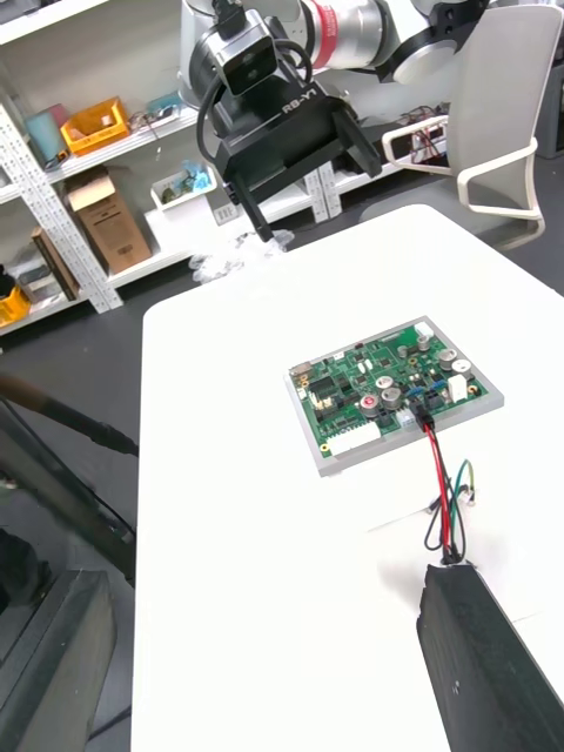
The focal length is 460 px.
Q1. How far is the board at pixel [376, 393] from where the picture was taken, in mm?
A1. In this image, the depth of the board at pixel [376, 393] is roughly 510 mm.

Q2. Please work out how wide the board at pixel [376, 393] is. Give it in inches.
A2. In reality, the board at pixel [376, 393] is 7.6 in wide.

